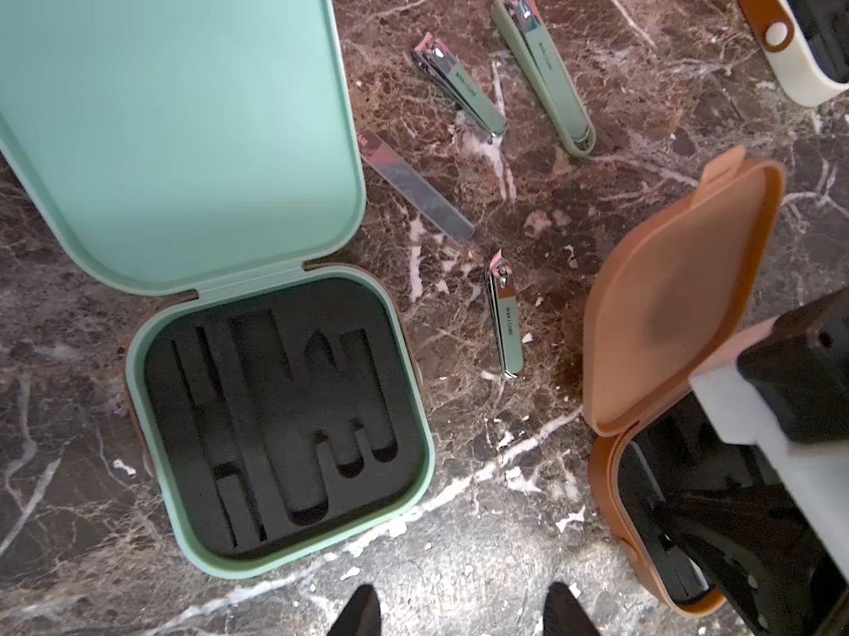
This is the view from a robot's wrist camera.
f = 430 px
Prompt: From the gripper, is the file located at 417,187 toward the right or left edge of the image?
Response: left

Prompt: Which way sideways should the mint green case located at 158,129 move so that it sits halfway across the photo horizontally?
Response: right

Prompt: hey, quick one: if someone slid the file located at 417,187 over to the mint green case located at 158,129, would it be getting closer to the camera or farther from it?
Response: closer

